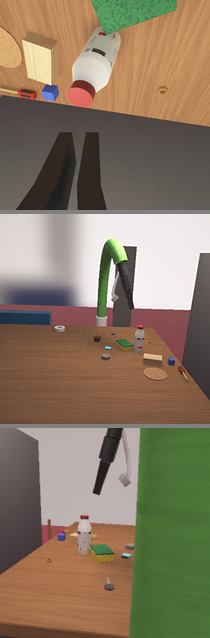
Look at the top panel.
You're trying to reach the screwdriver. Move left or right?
left

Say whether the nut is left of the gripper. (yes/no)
no

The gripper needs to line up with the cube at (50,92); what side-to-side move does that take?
0.113 meters to the left

